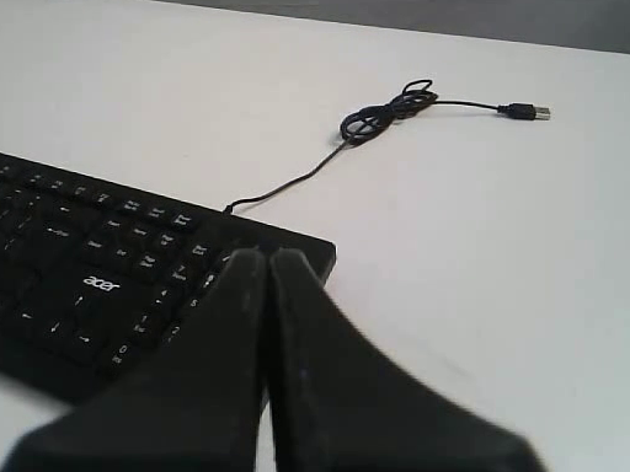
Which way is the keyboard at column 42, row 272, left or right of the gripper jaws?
left

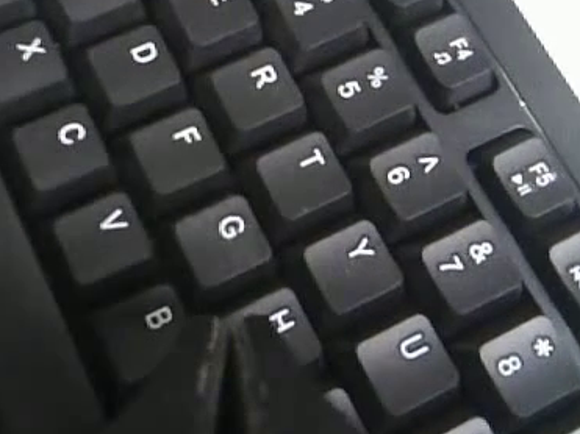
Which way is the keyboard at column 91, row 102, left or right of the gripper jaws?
left

